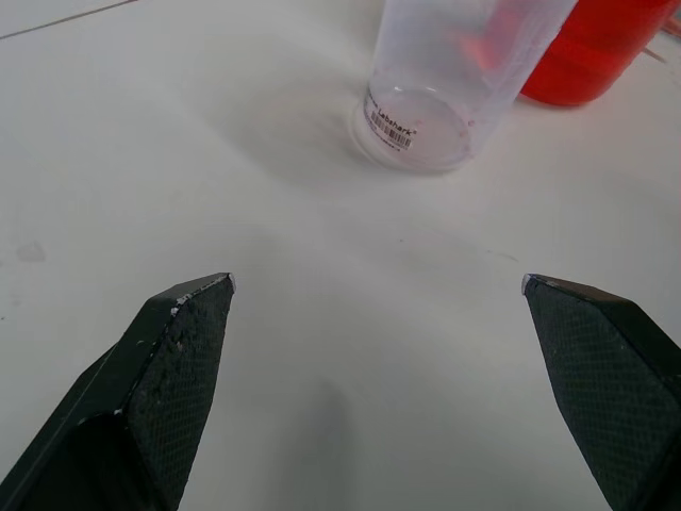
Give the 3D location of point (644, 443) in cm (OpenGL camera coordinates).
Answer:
(4.5, -2.8, -6.2)

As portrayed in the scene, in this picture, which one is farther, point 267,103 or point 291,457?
point 267,103

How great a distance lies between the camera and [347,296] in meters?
0.15

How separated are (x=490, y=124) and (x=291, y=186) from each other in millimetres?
95

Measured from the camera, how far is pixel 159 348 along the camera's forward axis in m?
0.06

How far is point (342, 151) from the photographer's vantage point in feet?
0.64

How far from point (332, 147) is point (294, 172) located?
0.083 feet

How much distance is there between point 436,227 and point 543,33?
8.0cm

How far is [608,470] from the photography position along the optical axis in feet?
0.23

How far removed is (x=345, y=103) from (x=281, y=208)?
0.08m

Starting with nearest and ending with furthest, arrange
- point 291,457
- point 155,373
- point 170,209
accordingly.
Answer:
point 155,373 → point 291,457 → point 170,209

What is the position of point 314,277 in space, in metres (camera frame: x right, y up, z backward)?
(-0.010, -0.007, -0.153)

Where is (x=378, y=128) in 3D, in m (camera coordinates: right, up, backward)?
(0.017, 0.059, -0.191)

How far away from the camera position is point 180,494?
68 millimetres

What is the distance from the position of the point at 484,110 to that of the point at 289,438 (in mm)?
150

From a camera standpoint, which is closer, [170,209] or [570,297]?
[570,297]

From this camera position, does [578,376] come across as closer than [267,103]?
Yes

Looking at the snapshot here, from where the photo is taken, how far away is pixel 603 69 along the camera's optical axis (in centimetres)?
22.4

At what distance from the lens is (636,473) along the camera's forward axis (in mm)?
63

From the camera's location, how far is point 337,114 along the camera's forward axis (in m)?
0.21

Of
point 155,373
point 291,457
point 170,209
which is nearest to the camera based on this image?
point 155,373

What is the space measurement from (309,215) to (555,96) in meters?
0.17

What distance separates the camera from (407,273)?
0.16 m
